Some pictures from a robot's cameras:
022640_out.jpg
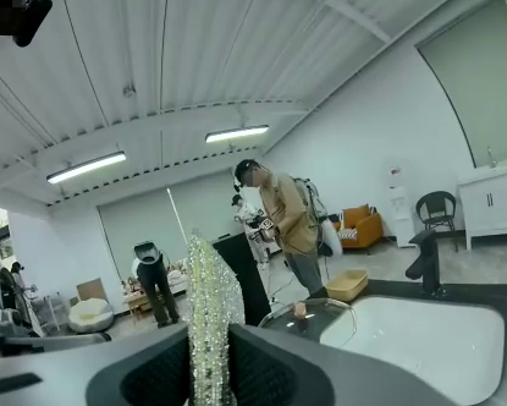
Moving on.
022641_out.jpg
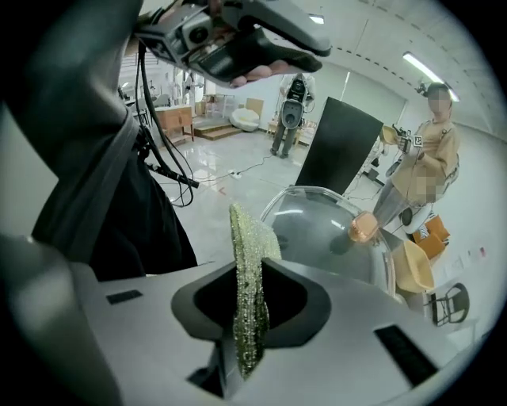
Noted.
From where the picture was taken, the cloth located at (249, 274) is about 9 centimetres away.
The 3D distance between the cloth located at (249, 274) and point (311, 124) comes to 425 centimetres.
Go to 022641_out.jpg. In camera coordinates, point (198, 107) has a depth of 325 centimetres.
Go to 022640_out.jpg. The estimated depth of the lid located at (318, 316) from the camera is 54 centimetres.
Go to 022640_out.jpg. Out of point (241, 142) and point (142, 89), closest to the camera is point (142, 89).
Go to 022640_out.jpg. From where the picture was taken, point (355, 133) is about 319 centimetres away.
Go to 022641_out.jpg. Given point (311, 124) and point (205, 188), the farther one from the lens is point (311, 124).
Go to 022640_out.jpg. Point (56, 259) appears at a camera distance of 247 centimetres.
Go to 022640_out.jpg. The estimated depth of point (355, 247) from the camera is 298 centimetres.
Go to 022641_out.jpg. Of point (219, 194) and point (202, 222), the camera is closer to point (202, 222).
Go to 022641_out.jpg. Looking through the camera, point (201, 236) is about 96 centimetres away.
